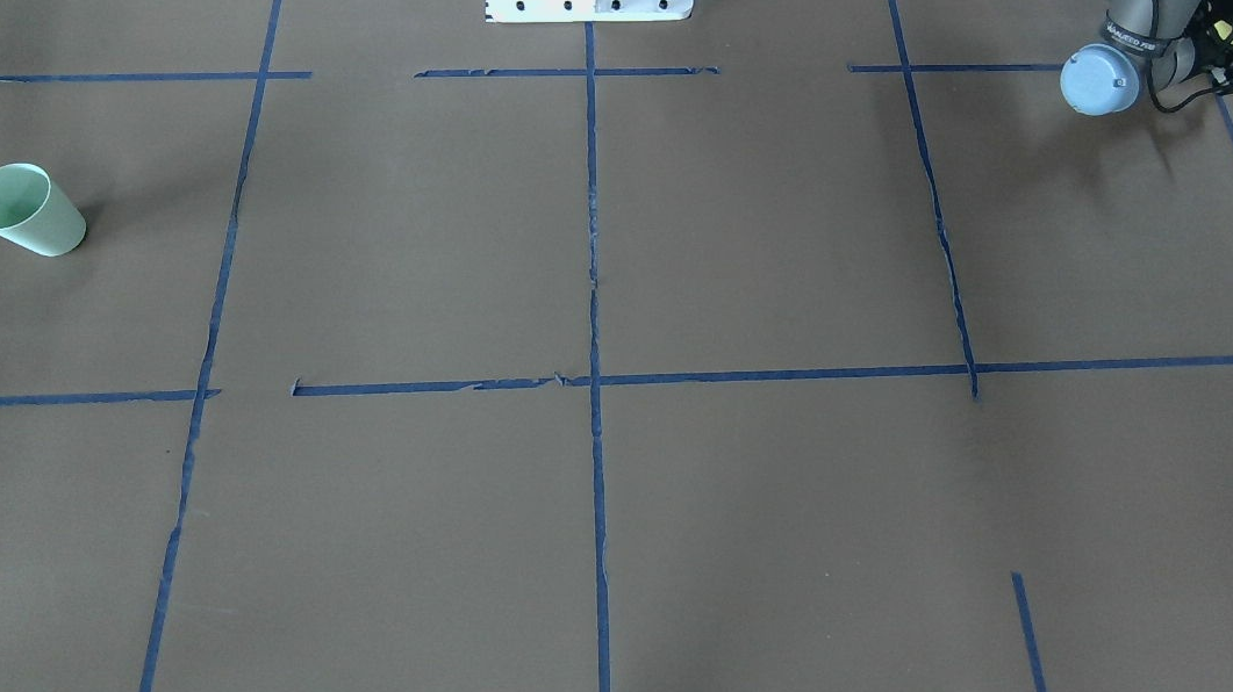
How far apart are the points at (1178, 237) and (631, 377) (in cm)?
66.4
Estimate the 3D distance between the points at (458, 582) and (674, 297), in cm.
35.9
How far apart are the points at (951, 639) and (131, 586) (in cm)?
75.6
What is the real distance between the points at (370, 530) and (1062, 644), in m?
0.663
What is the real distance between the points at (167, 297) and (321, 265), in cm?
15.8
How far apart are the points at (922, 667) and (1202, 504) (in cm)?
34.2
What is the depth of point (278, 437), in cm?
80.1
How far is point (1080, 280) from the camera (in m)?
0.914
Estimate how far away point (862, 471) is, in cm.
81.0
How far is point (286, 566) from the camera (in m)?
0.753
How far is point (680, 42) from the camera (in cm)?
102.3
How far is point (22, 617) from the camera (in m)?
0.723
